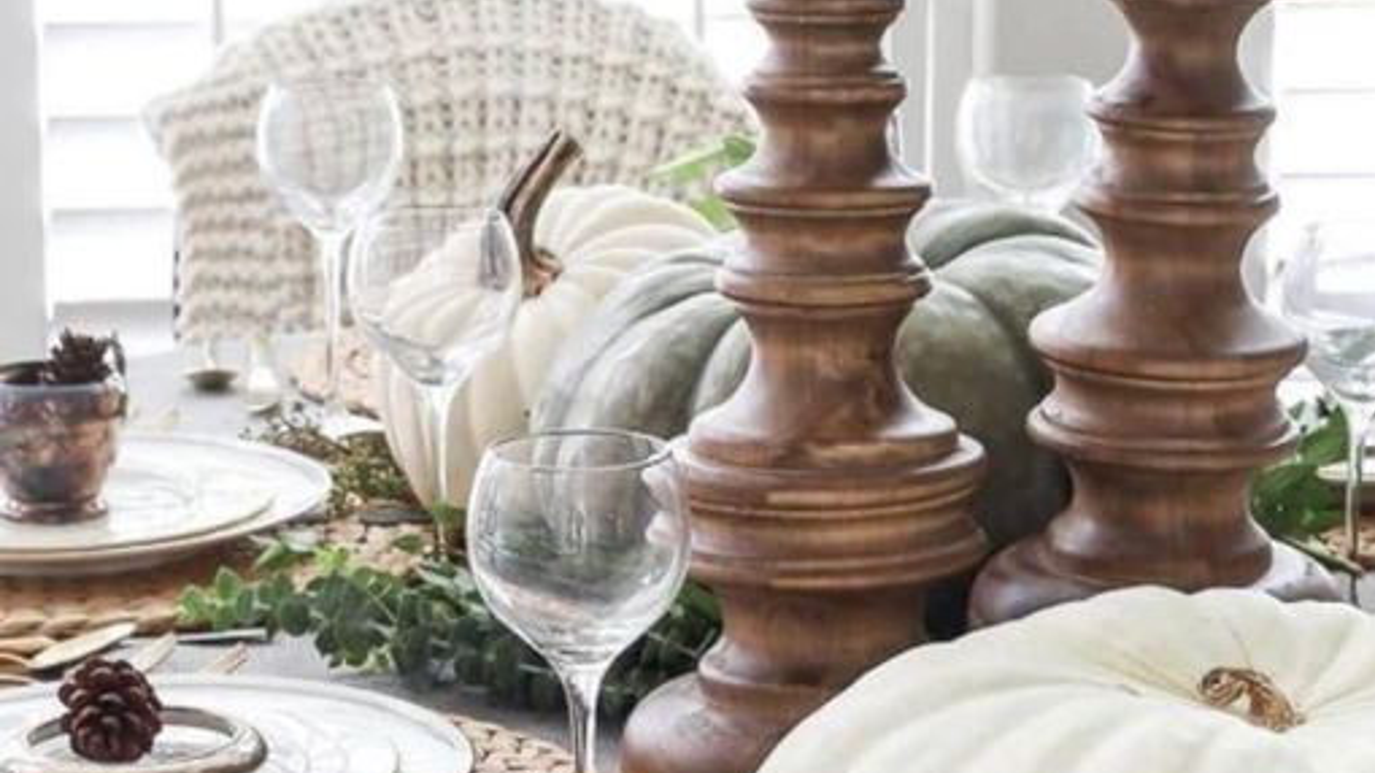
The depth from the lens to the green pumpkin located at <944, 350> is 2.35 metres.
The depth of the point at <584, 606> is 2.04 metres.
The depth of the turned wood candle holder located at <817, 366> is 2.16 metres.
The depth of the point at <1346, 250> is 2.54 metres.
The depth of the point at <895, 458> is 2.17 metres.
